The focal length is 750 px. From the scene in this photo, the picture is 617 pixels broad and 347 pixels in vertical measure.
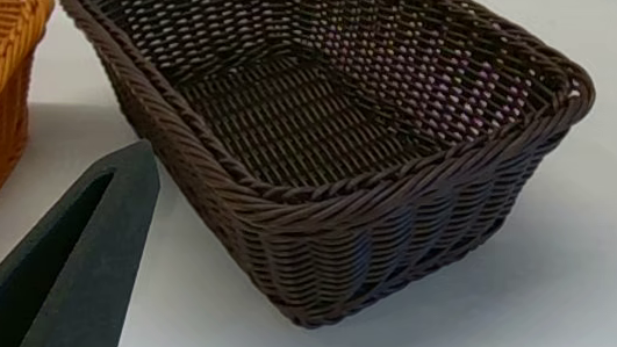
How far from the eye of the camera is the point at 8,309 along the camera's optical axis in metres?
0.091

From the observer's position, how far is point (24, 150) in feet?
1.605

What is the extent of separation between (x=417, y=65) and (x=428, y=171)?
0.164 meters

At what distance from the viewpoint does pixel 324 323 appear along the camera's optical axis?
349 millimetres

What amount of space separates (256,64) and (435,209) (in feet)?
0.834

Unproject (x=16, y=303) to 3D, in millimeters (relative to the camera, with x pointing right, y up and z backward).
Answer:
(-34, -16, -92)

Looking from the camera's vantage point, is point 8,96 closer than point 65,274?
No

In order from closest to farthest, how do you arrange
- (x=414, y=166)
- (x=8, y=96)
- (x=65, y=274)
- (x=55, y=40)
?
(x=65, y=274)
(x=414, y=166)
(x=8, y=96)
(x=55, y=40)

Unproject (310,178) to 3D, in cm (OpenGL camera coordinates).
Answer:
(0.2, -0.3, -44.3)

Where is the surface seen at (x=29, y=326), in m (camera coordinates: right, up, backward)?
(-0.033, -0.018, -0.093)

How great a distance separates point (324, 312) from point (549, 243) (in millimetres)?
131

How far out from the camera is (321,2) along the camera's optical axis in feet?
1.743

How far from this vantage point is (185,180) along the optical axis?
1.284 feet

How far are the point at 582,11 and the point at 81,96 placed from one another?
1.295 feet

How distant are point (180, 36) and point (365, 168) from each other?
167mm

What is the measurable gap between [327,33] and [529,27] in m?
0.176

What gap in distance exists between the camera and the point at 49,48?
59.4cm

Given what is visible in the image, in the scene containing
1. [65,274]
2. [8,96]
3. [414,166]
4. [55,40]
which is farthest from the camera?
[55,40]

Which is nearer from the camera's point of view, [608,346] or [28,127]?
[608,346]

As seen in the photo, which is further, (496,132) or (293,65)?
(293,65)

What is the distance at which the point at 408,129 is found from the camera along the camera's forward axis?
1.545 ft

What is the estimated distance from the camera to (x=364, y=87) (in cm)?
50.5

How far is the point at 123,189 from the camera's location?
109mm
